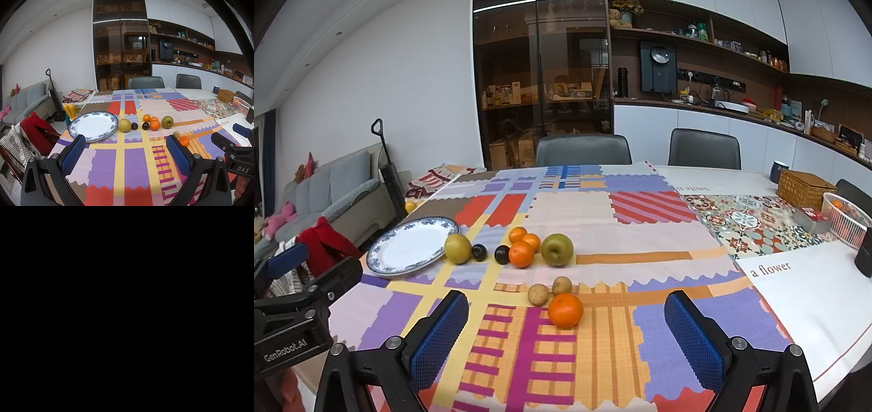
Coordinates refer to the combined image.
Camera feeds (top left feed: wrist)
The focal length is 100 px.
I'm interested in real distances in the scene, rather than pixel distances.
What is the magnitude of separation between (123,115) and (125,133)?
0.13m

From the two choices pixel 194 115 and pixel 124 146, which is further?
pixel 194 115

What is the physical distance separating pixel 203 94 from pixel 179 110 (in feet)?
1.68

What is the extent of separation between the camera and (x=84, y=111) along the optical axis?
1.736 ft

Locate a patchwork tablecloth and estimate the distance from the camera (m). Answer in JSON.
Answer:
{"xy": [131, 161], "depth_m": 0.241}

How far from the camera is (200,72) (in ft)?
4.08

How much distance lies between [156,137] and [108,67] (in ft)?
4.54

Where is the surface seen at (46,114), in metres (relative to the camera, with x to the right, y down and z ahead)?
(-1.632, 0.127, 1.514)

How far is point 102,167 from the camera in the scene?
22.5 cm

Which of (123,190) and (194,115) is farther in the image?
(194,115)

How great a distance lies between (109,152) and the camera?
0.903 ft

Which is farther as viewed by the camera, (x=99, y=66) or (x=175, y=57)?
(x=175, y=57)

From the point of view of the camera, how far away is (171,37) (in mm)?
1226

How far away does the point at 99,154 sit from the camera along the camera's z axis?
268 millimetres

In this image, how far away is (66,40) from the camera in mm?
1299

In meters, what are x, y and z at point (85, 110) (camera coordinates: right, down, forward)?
(-0.234, 0.017, 0.533)

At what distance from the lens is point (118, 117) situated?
455 mm

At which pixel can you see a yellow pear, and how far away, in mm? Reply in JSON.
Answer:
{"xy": [124, 125], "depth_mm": 342}

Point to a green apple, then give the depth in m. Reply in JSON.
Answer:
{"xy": [167, 121], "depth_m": 0.343}

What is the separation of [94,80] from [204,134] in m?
1.80
